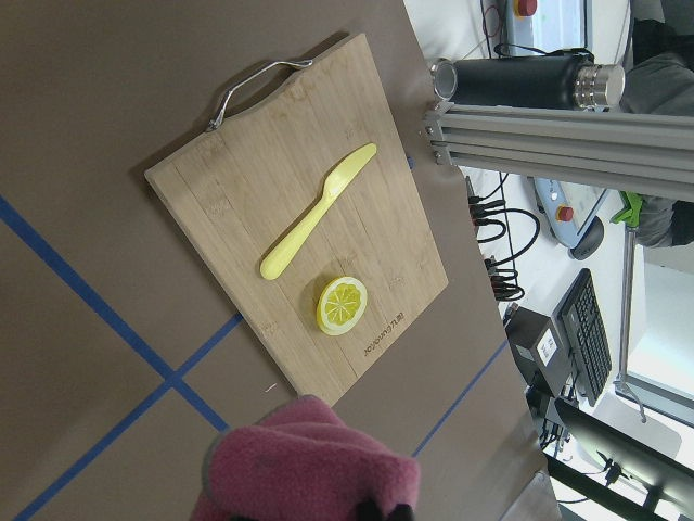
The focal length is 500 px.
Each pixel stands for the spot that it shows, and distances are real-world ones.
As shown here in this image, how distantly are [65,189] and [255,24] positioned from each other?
19.8cm

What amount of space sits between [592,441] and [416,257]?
2.178 ft

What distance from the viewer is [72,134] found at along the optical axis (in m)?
0.35

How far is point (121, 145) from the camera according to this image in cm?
37.2

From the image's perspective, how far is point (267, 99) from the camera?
426 millimetres

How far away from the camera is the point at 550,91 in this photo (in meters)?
0.62

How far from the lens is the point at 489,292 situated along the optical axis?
2.467ft

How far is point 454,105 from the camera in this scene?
0.55 m

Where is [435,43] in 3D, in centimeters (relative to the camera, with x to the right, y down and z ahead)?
(12.0, -30.1, 69.1)

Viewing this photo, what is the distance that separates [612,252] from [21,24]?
1292 millimetres

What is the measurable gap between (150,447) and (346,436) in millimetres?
342

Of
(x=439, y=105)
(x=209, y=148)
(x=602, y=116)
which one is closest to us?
(x=209, y=148)

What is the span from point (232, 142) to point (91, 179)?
0.11 meters

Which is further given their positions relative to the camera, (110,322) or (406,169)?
(406,169)

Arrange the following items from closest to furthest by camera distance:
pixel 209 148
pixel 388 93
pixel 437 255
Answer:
pixel 209 148 → pixel 388 93 → pixel 437 255

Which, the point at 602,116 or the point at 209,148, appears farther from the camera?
the point at 602,116

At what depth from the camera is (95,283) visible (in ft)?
1.26

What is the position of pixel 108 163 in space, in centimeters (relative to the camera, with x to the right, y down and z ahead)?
(-17.5, -7.3, 36.9)

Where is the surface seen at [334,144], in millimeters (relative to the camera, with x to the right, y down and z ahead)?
(-12, -112, 477)

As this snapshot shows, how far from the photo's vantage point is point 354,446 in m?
0.15

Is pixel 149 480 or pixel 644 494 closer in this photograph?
pixel 149 480

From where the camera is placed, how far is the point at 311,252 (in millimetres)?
494

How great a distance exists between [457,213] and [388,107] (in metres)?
0.19
